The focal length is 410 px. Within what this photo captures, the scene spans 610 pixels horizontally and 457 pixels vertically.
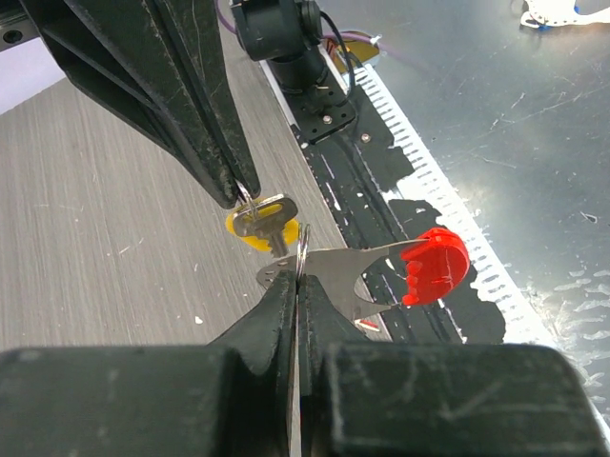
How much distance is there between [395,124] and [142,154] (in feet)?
1.168

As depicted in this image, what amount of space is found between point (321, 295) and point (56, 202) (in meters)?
0.619

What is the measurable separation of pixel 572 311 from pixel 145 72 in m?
0.403

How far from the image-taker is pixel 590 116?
428mm

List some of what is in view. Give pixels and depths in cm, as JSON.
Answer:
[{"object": "scratched metal sheet", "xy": [584, 143], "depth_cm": 41.9}]

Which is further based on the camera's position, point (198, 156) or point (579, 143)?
point (579, 143)

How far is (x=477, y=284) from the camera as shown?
0.401m

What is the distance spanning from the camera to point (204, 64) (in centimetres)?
11.5

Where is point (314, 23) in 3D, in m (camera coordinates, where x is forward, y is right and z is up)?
(0.433, 0.009, 0.216)

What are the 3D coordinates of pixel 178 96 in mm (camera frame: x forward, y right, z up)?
(116, -36, 37)

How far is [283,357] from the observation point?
0.264 ft

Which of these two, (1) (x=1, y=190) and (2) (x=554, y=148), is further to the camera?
(1) (x=1, y=190)

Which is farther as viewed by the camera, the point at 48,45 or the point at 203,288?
the point at 203,288

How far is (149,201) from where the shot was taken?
21.91 inches

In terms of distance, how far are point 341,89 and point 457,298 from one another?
11.46 inches

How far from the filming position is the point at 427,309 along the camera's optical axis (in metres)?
0.407

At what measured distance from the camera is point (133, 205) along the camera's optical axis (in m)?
0.562

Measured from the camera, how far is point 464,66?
491 millimetres
